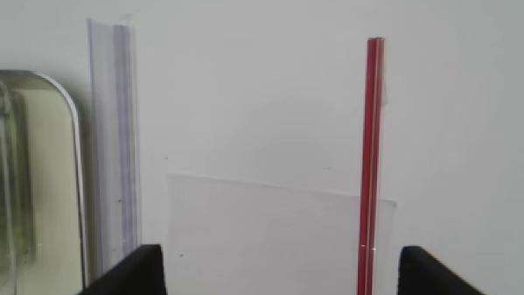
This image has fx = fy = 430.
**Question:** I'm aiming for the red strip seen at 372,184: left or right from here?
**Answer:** right

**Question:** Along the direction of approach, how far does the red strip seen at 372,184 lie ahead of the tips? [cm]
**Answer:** 16.5 centimetres

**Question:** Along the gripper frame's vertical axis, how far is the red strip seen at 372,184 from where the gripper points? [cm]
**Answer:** down by 4.7 centimetres

